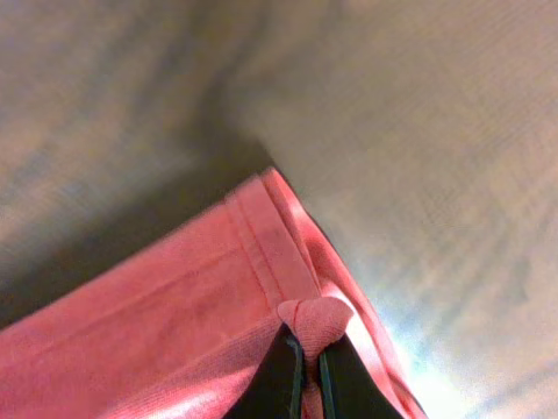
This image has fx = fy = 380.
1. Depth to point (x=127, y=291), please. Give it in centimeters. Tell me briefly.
Somewhere near 18.0 cm.
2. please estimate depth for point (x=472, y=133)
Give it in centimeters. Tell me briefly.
Close to 18.6 cm.
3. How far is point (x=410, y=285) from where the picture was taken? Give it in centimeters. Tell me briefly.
Somewhere near 19.3 cm.
